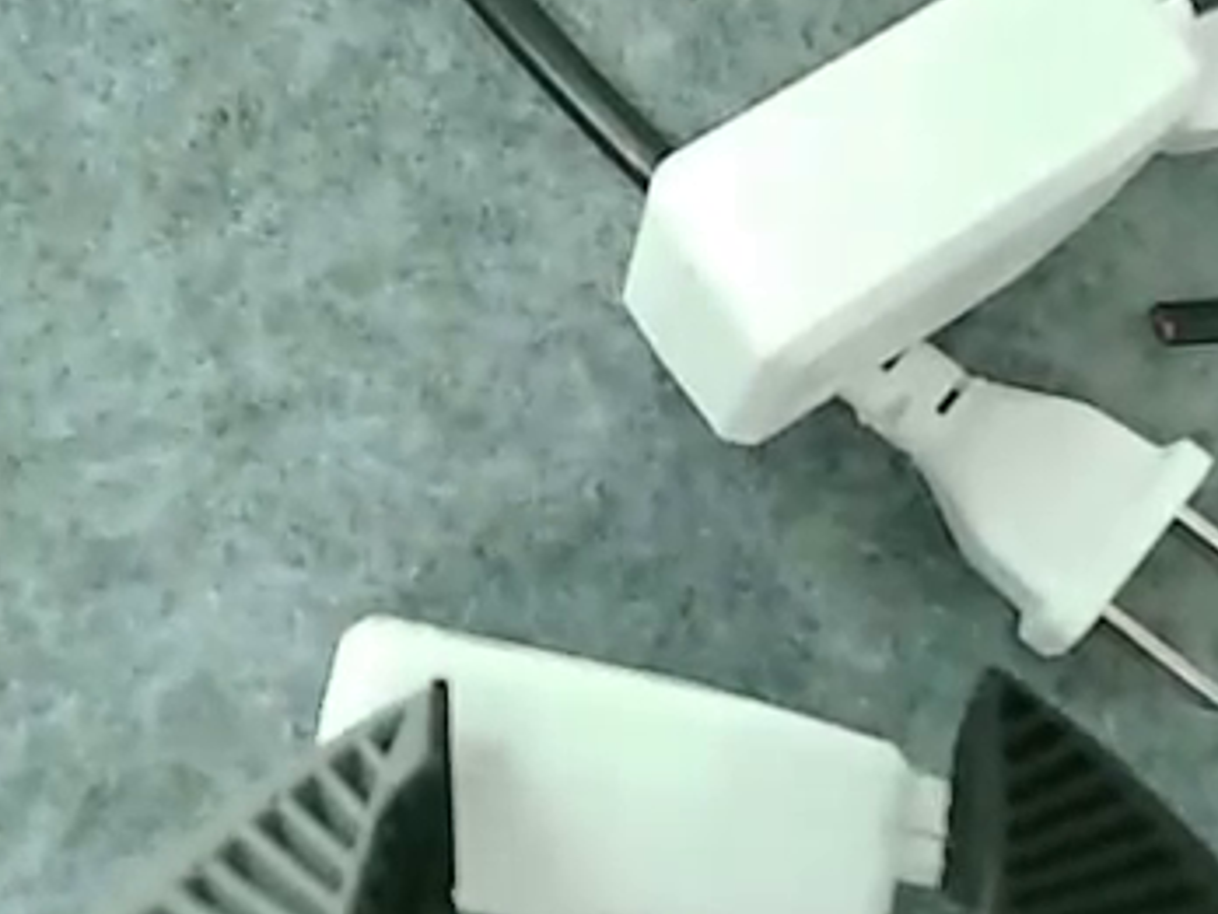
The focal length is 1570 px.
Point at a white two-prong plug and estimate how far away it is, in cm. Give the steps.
Position in the image: (1055, 499)
Opposite edges: (991, 580), (1180, 441)
Span in pixels = √((1180 - 991)² + (580 - 441)²) = 235 px
True span ≈ 2.3 cm
Depth = focal length × true span / span in pixels = 1570 × 2.3 / 235 = 15.4 cm
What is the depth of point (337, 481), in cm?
15.8
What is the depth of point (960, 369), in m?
0.161
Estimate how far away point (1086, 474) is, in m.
0.156
